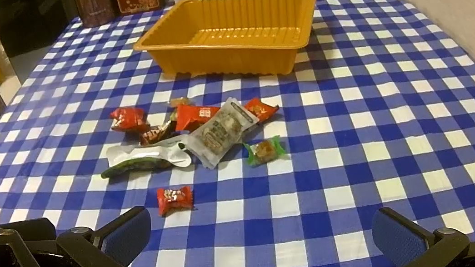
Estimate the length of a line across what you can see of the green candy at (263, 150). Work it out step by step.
Real span ≈ 3.9 cm
Endpoints: (247, 155), (281, 145)
Apparent span = √((281 − 247)² + (155 − 145)²) = 35 px
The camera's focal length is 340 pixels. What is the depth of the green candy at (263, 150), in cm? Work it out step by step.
Distance = focal length × real span / apparent span = 340 × 3.9 / 35 = 37.9 cm
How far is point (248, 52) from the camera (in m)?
0.48
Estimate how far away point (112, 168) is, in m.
0.36
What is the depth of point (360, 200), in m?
0.33
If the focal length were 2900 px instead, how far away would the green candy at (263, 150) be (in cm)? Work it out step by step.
Distance = focal length × real span / apparent span = 2900 × 3.9 / 35 = 323.1 cm
